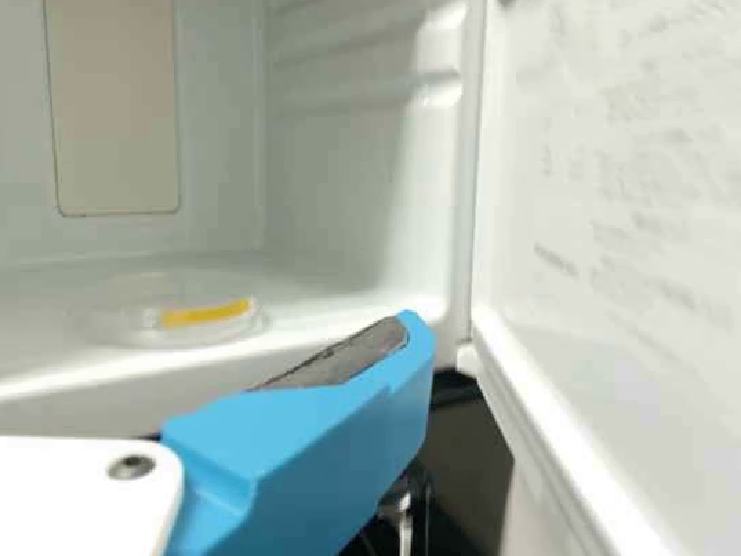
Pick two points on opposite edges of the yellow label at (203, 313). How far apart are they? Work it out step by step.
Real size ≈ 4.7 cm
Endpoints: (160, 320), (251, 307)
Apparent size = sqrt((251 - 160)^2 + (320 - 307)^2) = 92 px
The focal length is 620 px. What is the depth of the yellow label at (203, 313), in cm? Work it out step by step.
Depth = focal length * real size / apparent size = 620 * 4.7 / 92 = 31.7 cm
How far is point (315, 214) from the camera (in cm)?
50.1
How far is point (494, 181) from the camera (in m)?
0.34
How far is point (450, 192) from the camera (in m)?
0.35
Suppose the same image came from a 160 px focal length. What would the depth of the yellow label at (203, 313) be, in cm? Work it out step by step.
Depth = focal length * real size / apparent size = 160 * 4.7 / 92 = 8.2 cm
